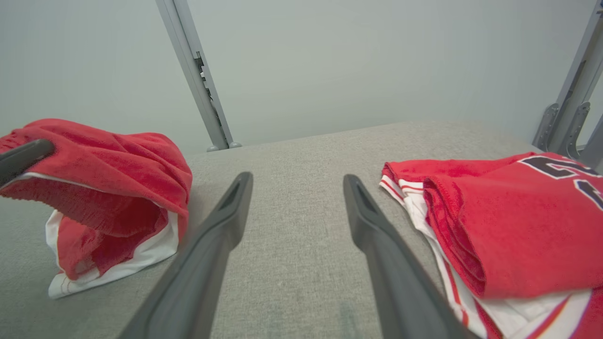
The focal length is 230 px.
What is the depth value of point [173, 85]? Tell me briefly.
Estimated at 60.2 cm.
From this vantage point, how far off is point [416, 39]? Tell me briefly.
About 55.7 cm from the camera.
Which object, point [226, 211] or point [137, 243], has more distance to the camera? Answer in a sentence.
Point [137, 243] is further away.
What's the distance from my viewpoint to point [246, 55]? Tell me briefly.
Around 57.1 cm.
distance from point [416, 39] to point [226, 211]? Tell me briefly.
Estimated: 65.7 cm.
Please give distance of point [227, 289] from point [246, 55]. Tell me briefly.
Estimated: 54.8 cm.
How far are point [173, 85] and point [302, 290] from each other? Tell me briefly.
approx 62.8 cm
